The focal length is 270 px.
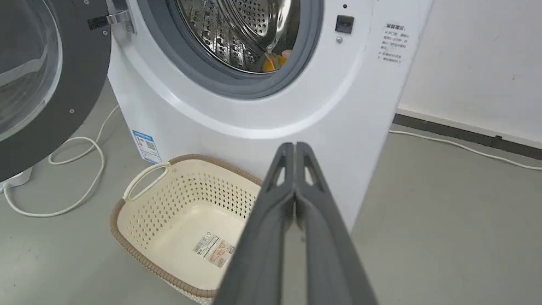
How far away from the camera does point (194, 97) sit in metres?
0.566

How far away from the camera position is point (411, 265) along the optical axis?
600 mm

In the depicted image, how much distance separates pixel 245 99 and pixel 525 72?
0.806 metres

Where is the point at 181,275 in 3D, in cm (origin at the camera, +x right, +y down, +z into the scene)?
(-18.7, 25.7, 58.5)

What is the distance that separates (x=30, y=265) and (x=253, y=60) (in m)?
0.729

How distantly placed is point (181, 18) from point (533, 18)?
868mm

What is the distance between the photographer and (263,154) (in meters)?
0.556

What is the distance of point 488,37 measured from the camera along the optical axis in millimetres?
677

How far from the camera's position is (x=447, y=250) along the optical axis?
620mm

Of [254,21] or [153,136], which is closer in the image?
[153,136]

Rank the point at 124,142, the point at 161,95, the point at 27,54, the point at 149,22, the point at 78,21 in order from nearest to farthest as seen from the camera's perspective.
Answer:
1. the point at 27,54
2. the point at 78,21
3. the point at 149,22
4. the point at 161,95
5. the point at 124,142

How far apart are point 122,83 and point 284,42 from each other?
1.518 ft

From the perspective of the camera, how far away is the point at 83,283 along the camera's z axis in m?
0.585

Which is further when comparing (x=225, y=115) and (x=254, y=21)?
(x=254, y=21)

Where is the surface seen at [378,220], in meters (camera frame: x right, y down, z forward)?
(0.277, 0.175, 0.684)

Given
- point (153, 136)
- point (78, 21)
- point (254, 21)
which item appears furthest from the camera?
point (254, 21)

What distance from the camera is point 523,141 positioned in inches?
31.10

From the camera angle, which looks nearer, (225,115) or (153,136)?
(225,115)

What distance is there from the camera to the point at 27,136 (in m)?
0.443

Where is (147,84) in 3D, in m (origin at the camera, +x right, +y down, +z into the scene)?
(-0.263, -0.146, 0.580)

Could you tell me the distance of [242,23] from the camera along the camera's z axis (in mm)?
784

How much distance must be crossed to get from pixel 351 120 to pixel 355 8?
0.531ft

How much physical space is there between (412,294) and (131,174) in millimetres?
779
